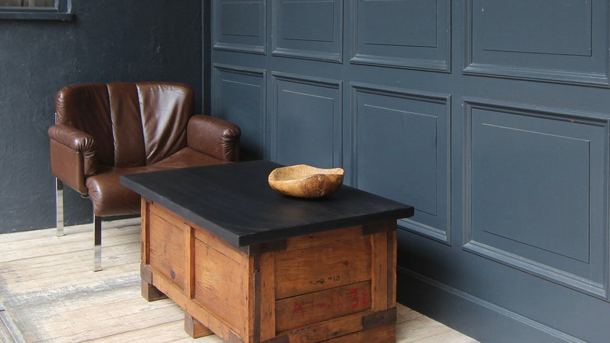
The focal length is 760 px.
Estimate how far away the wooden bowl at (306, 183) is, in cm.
285.4
